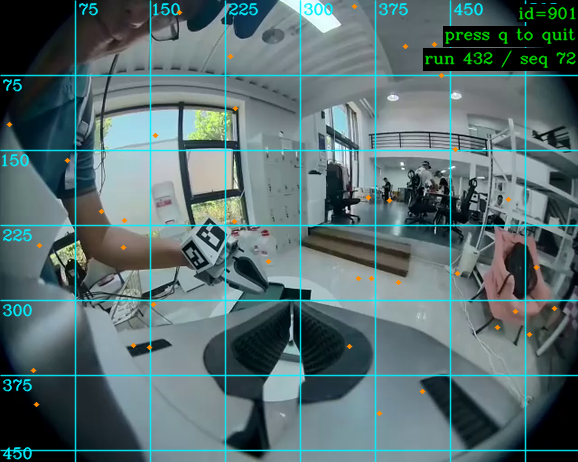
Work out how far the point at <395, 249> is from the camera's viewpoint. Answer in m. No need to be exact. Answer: 2.8 meters
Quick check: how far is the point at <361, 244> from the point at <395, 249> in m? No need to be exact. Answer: 0.9 meters
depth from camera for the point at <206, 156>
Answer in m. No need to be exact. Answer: 3.1 meters
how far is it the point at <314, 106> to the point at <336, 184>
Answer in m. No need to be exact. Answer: 3.0 meters
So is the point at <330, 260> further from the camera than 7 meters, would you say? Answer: No
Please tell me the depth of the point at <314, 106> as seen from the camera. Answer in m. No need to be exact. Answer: 3.6 meters
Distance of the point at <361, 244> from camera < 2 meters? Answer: No
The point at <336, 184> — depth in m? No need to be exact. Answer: 5.3 meters
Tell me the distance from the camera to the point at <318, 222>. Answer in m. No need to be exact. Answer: 4.7 meters
